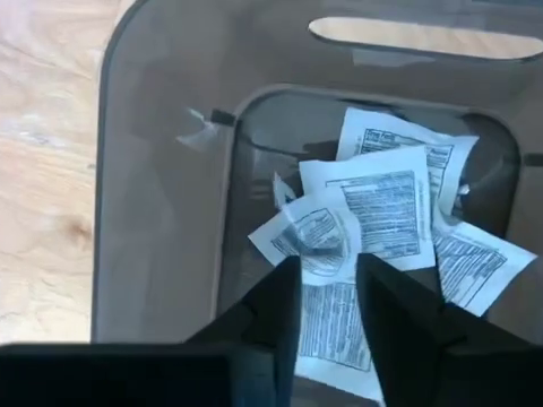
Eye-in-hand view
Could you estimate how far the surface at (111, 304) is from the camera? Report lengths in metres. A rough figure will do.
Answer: Depth: 0.18 metres.
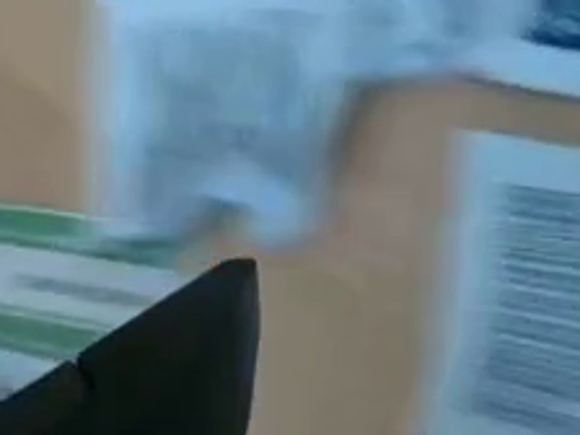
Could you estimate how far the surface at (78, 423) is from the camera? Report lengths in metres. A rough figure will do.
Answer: Depth: 0.07 metres.
